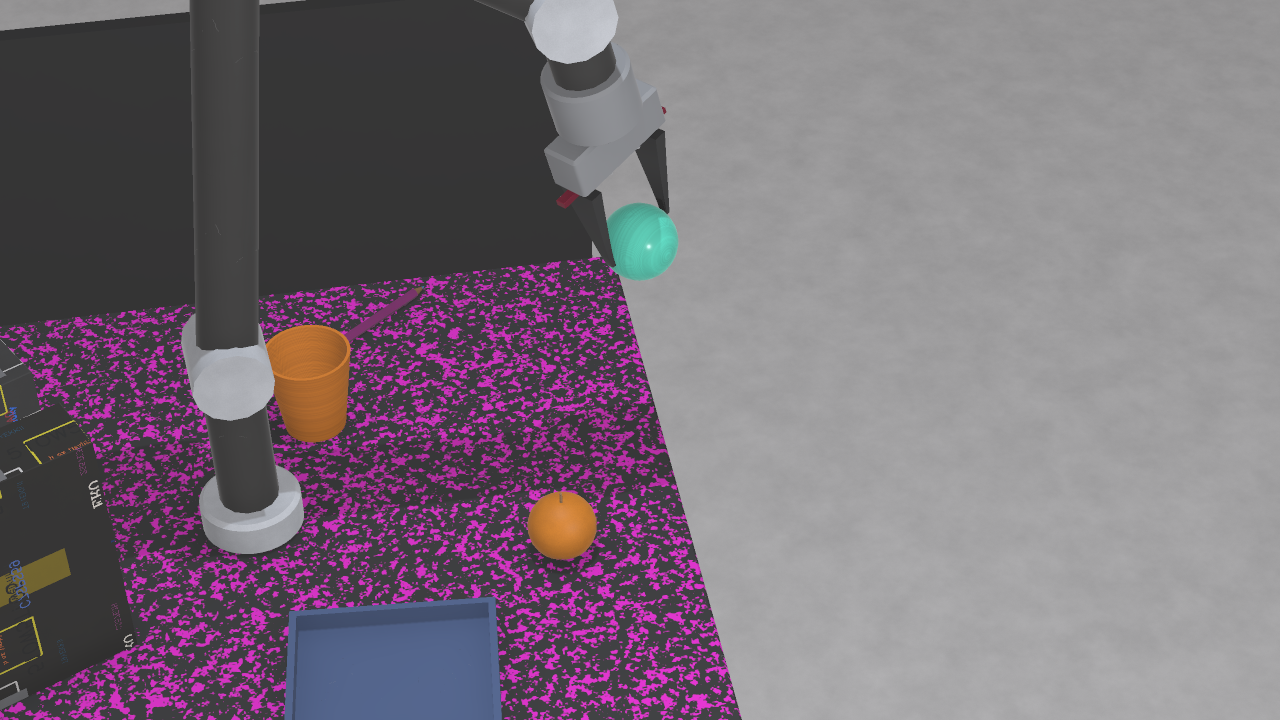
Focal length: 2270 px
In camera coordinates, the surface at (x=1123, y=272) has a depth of 3.44 m.
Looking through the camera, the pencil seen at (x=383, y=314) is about 2.23 m away.
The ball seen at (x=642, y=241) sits 1.91 m from the camera.
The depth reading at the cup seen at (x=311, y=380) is 2.03 m.
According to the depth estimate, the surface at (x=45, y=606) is 1.81 m from the camera.
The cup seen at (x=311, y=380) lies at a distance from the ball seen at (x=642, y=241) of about 0.34 m.
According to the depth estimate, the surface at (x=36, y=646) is 1.83 m from the camera.
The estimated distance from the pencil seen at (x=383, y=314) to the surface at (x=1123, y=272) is 1.57 m.
